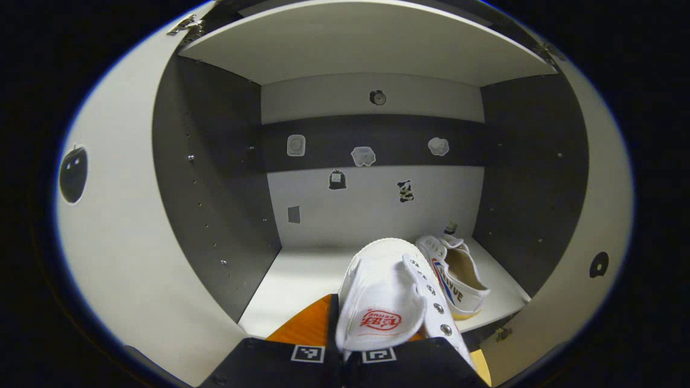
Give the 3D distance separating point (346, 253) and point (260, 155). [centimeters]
30.2 centimetres
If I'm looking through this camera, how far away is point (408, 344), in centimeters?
5.6 centimetres
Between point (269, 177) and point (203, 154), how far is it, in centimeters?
20.9 centimetres
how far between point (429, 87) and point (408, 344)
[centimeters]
44.5 centimetres
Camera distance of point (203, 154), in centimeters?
18.8 centimetres
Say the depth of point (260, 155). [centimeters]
36.0 centimetres
